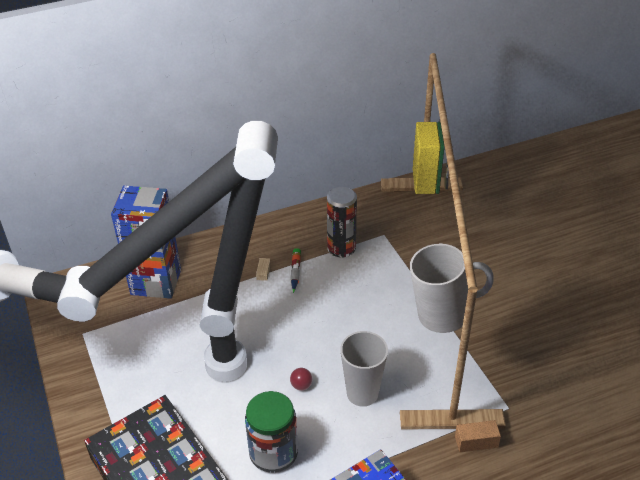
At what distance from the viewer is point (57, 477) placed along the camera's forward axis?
2.370 meters

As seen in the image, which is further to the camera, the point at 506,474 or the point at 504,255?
the point at 504,255

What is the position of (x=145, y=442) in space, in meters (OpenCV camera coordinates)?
(-0.255, 0.296, 1.298)

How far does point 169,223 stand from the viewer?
1.161m

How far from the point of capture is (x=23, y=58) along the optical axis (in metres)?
1.496

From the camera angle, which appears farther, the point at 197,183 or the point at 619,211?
the point at 619,211

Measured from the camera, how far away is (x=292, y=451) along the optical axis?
130.1 cm

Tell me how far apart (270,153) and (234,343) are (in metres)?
0.411

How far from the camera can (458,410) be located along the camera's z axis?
54.30 inches

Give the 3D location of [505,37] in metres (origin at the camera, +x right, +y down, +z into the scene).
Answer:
(0.392, -0.428, 1.879)

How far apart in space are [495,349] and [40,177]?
2.916 ft

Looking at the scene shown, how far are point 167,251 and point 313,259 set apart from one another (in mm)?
274

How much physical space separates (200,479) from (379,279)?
1.685 ft

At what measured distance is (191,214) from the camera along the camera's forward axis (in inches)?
45.54

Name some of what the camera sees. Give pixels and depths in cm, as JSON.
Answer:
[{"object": "block", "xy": [263, 269], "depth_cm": 159.6}, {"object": "sponge", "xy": [428, 157], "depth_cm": 144.2}]

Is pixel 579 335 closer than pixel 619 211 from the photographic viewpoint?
Yes

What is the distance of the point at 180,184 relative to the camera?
5.923 feet

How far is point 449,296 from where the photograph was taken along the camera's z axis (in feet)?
4.004
